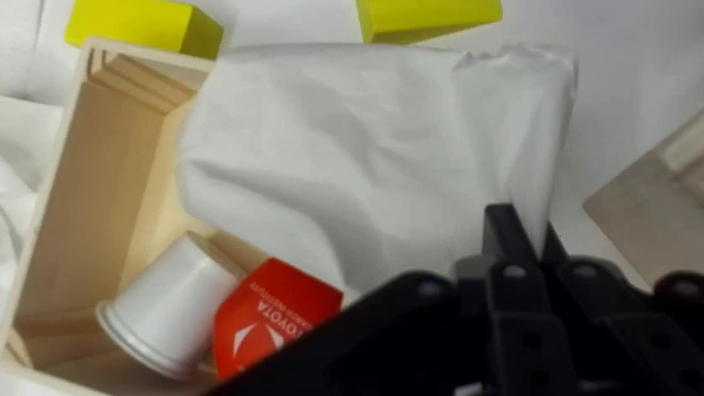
What's the spatial distance between the tray near 73,210 and the napkin near 372,151?
A: 15 cm
B: 9 cm
A
How far is the point at 3,111 from me, looking through this camera?
A: 248 cm
B: 58 cm
C: 28 cm
D: 120 cm
C
How much more remote from the camera is the point at 101,59 than the point at 378,132?
A: 7 cm
B: 12 cm
A
Which has the larger depth value, the tray near 73,210 or the napkin near 372,151?
A: the napkin
B: the tray
B
The point at 536,9 or the point at 269,64, farther from camera?
A: the point at 269,64
B: the point at 536,9
B
Camera-wise, the point at 35,123 or the point at 459,192, which is closer?
A: the point at 35,123
B: the point at 459,192
B
